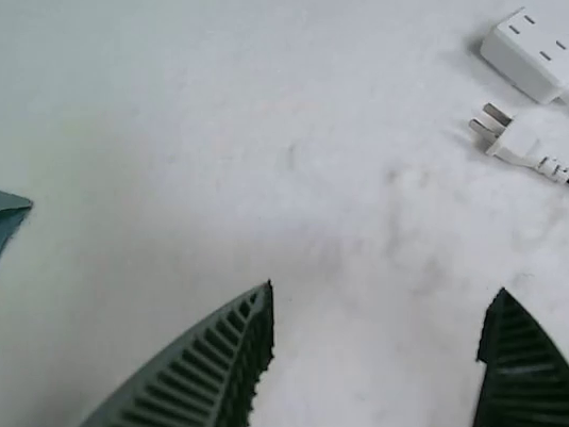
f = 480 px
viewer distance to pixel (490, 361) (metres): 0.10
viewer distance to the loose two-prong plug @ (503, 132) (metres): 0.23
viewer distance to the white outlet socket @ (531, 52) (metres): 0.24
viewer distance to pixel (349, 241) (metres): 0.22
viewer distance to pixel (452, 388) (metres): 0.19
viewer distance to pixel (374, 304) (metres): 0.20
